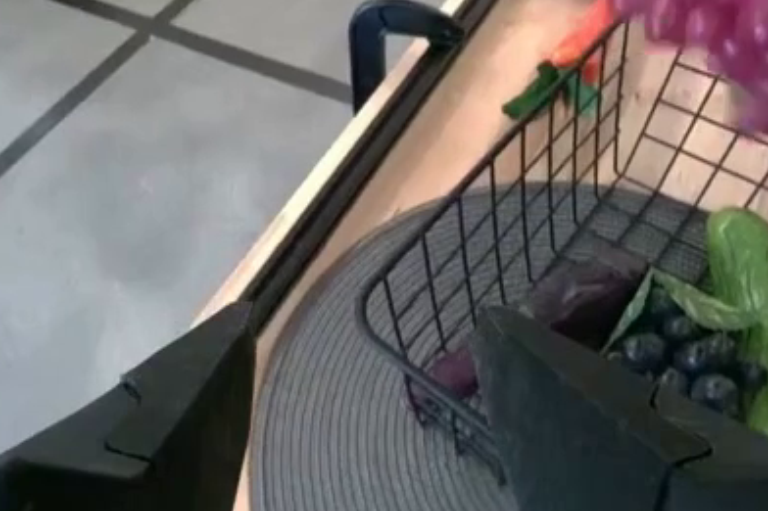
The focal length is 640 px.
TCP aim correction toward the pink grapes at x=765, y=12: 16.6 cm right; 5.0 cm up.
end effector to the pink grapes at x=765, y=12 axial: 16.6 cm.
